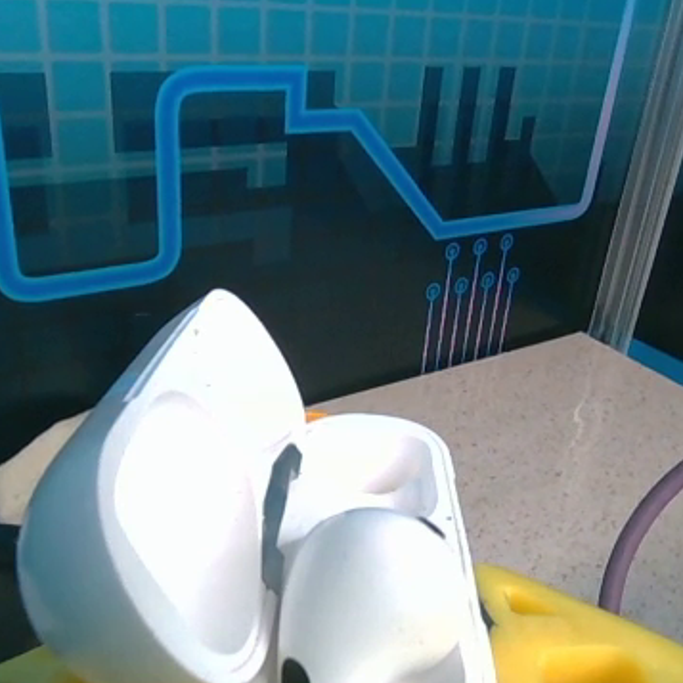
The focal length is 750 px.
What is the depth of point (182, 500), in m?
0.062
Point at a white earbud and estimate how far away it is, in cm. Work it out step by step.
Pixel: (391, 632)
Edges: (280, 624), (465, 624)
Size in the image = 465 - 280 = 185 px
Actual size ≈ 1.5 cm
Distance = focal length · actual size / size in the image = 750 · 1.5 / 185 = 6.1 cm
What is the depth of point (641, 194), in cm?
82.4
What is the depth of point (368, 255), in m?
0.665
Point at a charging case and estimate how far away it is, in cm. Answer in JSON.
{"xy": [144, 555], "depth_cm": 5.0}
